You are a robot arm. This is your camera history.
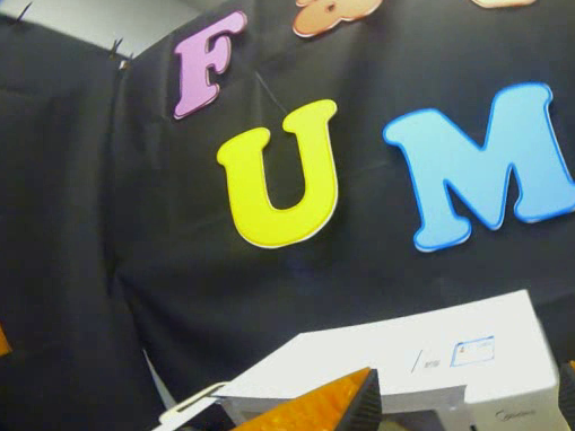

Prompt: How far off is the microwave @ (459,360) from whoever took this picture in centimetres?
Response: around 31.5 centimetres

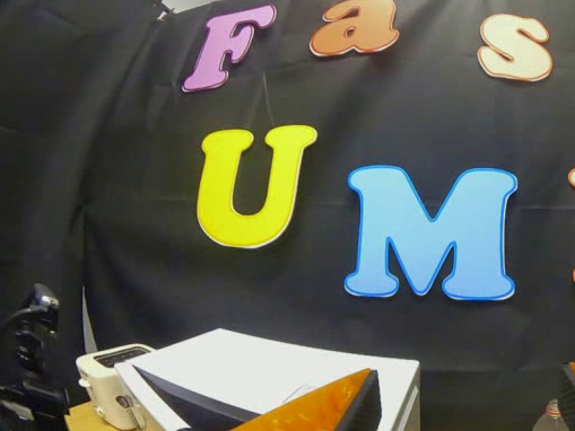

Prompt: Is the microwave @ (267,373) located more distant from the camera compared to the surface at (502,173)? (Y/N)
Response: N

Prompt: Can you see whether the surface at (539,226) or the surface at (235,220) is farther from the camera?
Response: the surface at (235,220)

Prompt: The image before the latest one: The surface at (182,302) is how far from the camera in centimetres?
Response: around 89.1 centimetres

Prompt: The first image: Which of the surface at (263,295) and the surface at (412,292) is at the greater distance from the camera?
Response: the surface at (263,295)

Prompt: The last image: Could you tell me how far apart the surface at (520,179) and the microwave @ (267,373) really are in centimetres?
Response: around 61.6 centimetres

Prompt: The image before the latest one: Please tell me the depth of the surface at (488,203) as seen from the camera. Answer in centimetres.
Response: around 57.3 centimetres

